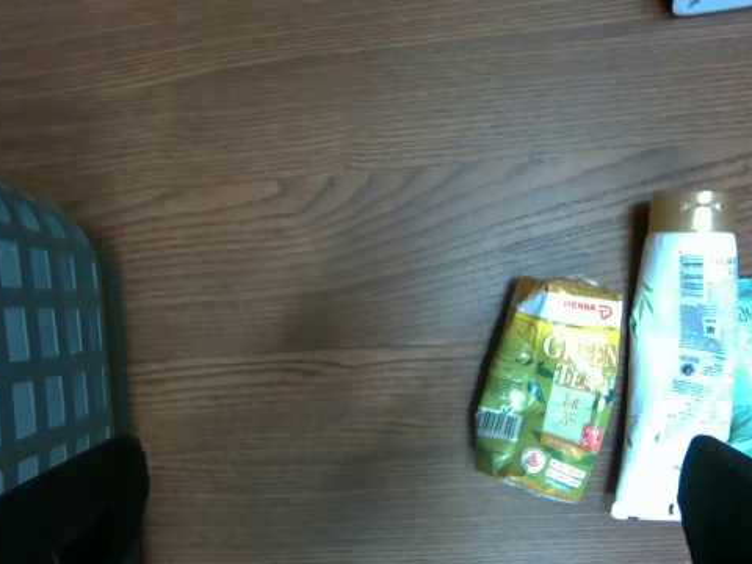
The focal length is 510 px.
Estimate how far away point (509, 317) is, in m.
0.322
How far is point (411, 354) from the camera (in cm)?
35.4
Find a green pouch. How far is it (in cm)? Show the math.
Pixel: (552, 389)
Edge pixels: (518, 485), (583, 280)
Span in the image = √((583 - 518)² + (485 - 280)²) = 215 px
Physical span ≈ 12.8 cm
Depth = focal length · physical span / span in the image = 510 · 12.8 / 215 = 30.4 cm
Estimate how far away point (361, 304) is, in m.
0.357
